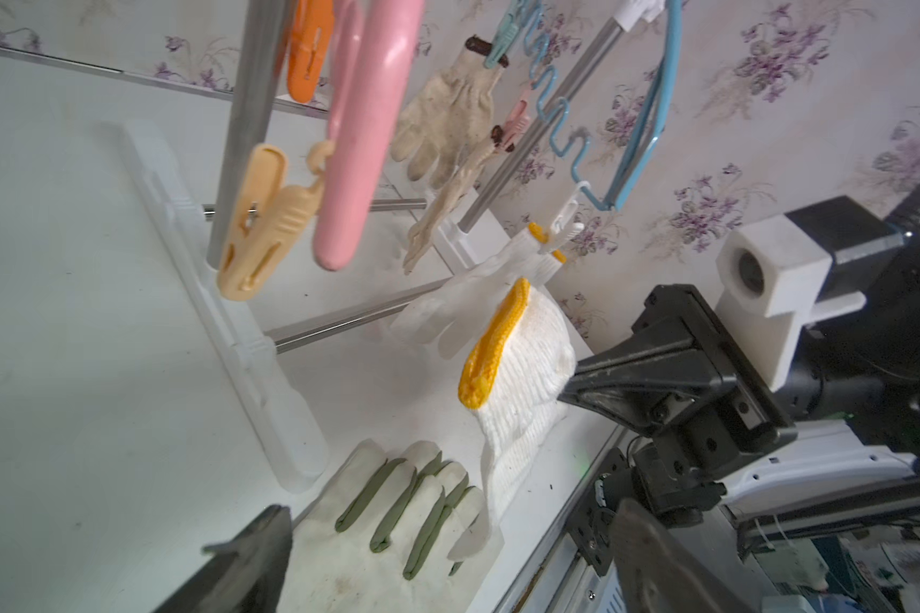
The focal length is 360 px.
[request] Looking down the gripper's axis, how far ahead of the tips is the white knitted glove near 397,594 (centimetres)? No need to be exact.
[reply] 11 centimetres in the pointing direction.
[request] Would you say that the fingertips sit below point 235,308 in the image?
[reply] Yes.
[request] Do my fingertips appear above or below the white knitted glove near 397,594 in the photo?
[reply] The fingertips appear above the white knitted glove near 397,594 in the photo.
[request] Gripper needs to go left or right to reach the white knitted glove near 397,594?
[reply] For the white knitted glove near 397,594, it's left.
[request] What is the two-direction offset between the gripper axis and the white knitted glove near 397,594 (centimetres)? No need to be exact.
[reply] You'd move 5 centimetres left and 24 centimetres down.
